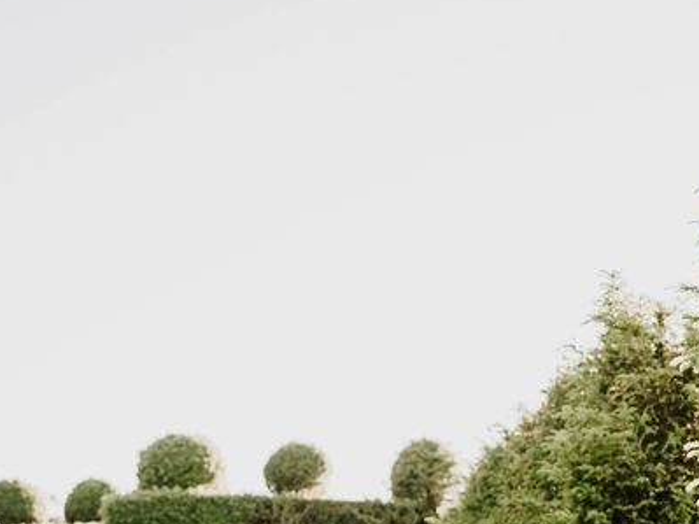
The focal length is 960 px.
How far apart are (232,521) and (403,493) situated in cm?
324

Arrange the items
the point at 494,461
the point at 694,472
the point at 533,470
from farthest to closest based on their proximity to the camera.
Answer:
the point at 494,461, the point at 533,470, the point at 694,472

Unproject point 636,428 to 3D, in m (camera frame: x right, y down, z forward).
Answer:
(1.86, 1.08, 6.17)

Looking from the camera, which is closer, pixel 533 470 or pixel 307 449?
pixel 533 470

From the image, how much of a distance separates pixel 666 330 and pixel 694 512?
1.33m

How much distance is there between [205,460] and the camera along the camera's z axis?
18753mm

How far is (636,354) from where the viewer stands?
661 cm

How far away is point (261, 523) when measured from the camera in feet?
55.9

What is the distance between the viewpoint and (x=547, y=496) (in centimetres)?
750

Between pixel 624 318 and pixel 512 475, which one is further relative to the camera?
pixel 512 475

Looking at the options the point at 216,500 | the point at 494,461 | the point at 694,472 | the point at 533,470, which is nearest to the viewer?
the point at 694,472

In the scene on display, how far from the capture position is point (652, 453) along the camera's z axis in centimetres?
611

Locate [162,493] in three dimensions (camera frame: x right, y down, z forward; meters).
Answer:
(-3.33, 4.11, 16.95)

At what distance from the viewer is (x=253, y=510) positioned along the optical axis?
17.0 m

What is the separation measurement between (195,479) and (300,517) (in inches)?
103

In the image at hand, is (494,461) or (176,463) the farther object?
(176,463)

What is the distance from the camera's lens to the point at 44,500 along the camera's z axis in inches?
846

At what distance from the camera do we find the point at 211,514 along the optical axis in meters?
16.8

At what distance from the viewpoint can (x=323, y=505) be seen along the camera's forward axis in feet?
56.5

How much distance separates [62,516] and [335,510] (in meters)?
8.96

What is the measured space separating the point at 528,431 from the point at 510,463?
14.4 inches

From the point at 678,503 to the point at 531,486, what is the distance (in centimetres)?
217

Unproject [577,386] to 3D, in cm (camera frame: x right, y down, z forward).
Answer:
(166, 91, 696)
